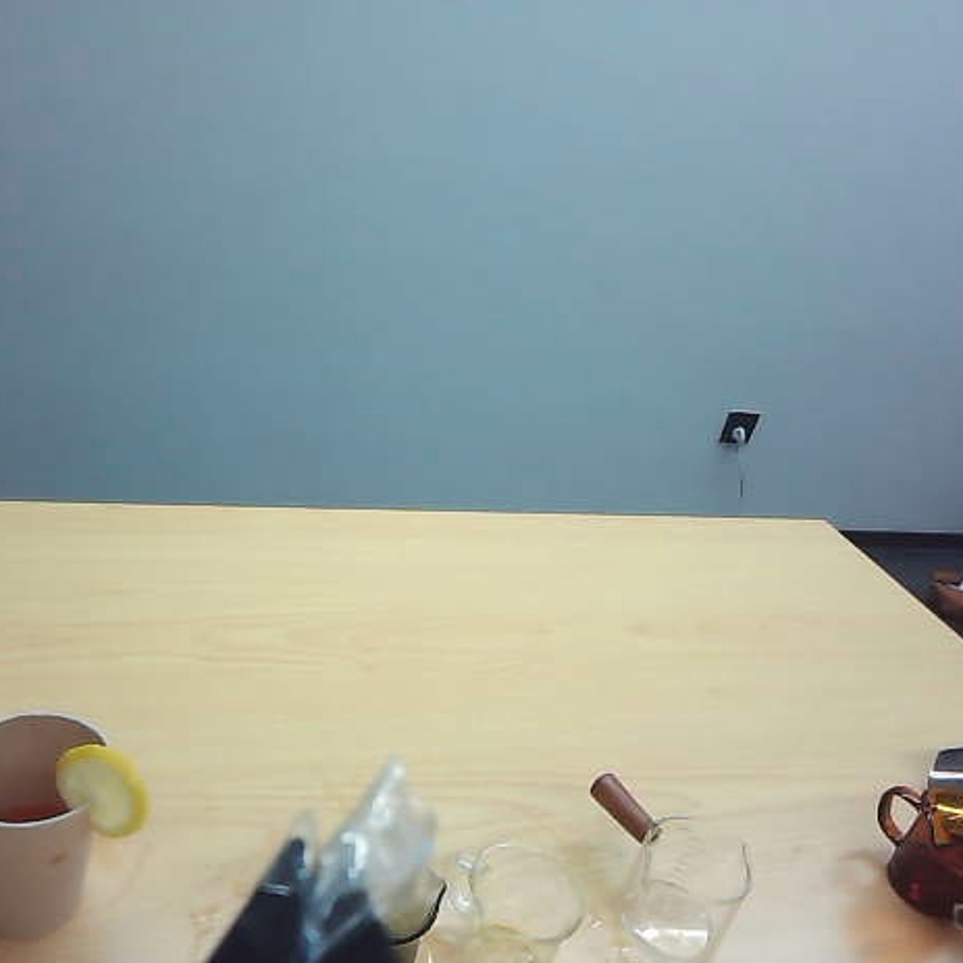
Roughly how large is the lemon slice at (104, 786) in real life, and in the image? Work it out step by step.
Physical span ≈ 4.8 cm
Edges: (65, 751), (142, 821)
Span in pixels = √((142 - 65)² + (821 - 751)²) = 104 px
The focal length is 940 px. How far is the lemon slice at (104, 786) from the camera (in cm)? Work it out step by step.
Depth = focal length · physical span / span in pixels = 940 · 4.8 / 104 = 43.4 cm
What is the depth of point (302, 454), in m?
2.098
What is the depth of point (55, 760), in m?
0.487
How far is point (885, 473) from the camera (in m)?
2.590
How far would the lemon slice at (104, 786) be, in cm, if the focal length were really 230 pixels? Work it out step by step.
Depth = focal length · physical span / span in pixels = 230 · 4.8 / 104 = 10.6 cm
